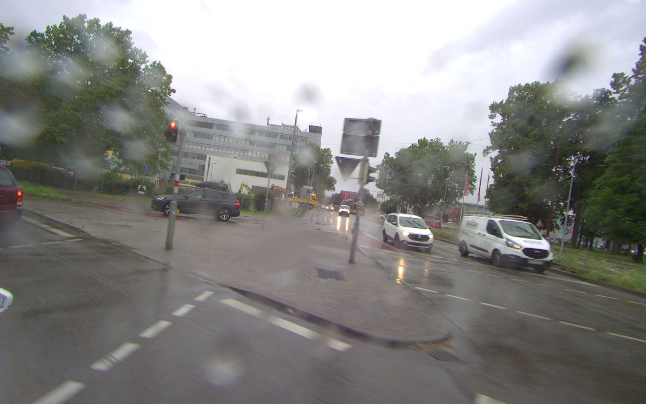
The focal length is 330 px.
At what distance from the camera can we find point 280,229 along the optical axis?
18752 mm

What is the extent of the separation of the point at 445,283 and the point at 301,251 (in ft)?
15.1

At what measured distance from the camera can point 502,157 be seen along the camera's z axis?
155 ft

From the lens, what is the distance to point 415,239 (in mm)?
15703

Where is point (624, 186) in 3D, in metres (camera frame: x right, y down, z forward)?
(27.54, -2.22, 30.49)

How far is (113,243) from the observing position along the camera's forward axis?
329 inches

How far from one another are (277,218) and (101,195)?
49.6 feet

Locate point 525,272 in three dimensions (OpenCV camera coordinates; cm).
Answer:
(766, 227, 1268)

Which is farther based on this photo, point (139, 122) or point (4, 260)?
point (139, 122)

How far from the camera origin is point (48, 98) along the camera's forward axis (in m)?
32.3

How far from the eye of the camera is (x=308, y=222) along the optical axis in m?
30.0

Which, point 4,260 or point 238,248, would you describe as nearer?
point 4,260

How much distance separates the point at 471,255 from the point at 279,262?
37.9 ft

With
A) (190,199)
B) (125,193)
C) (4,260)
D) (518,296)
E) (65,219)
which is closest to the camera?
(4,260)

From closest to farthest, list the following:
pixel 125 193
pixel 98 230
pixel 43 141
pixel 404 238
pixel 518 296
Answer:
pixel 518 296, pixel 98 230, pixel 404 238, pixel 125 193, pixel 43 141

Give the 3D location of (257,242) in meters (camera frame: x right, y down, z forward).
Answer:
(-2.35, 1.06, 11.61)

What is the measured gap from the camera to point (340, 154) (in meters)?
10.6

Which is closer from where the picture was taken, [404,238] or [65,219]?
[65,219]

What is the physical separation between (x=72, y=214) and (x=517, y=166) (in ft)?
175

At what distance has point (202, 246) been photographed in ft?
30.4

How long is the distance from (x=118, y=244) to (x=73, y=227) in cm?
241

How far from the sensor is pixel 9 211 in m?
6.78

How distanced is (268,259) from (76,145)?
99.6ft
